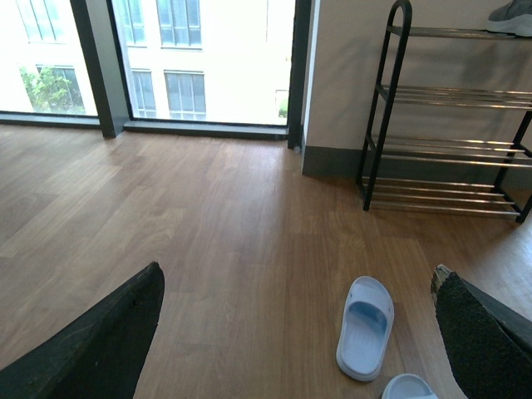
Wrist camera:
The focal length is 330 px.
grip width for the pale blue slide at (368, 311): 9.0 centimetres
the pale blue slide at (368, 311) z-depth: 67.8 centimetres
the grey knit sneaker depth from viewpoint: 80.7 centimetres
